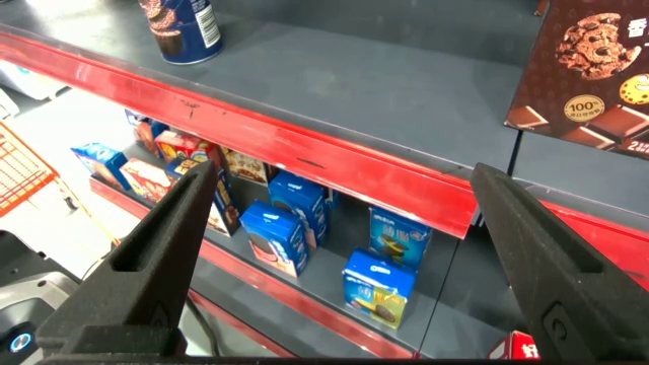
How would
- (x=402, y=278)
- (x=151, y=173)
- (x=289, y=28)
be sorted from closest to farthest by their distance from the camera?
(x=289, y=28) < (x=402, y=278) < (x=151, y=173)

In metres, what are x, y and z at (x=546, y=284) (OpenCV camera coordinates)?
(0.055, 0.025, 0.081)

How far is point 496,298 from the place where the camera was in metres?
0.582

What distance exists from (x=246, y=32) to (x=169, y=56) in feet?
0.314

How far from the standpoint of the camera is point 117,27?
1.402ft

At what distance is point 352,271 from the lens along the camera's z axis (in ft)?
1.643

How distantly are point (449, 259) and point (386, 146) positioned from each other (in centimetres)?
47.2

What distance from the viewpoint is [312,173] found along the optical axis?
28.4 centimetres

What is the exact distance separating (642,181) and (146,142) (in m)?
0.896

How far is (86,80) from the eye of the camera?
398mm

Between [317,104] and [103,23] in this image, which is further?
[103,23]

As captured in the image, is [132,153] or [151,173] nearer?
[151,173]

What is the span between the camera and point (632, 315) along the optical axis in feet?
0.213

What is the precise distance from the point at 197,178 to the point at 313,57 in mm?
269

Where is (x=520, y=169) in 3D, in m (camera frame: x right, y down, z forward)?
(0.130, -0.008, 0.216)

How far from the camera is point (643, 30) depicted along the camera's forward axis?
0.168m

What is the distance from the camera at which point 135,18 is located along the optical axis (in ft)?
1.450

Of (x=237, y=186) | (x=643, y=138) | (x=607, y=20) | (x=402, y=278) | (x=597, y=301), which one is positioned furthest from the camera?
(x=237, y=186)

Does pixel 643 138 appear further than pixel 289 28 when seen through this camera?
No

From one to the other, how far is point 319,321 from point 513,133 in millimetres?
515

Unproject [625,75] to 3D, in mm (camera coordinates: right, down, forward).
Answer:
(170, -61, 185)

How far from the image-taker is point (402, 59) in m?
0.325

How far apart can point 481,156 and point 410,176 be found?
0.050 metres
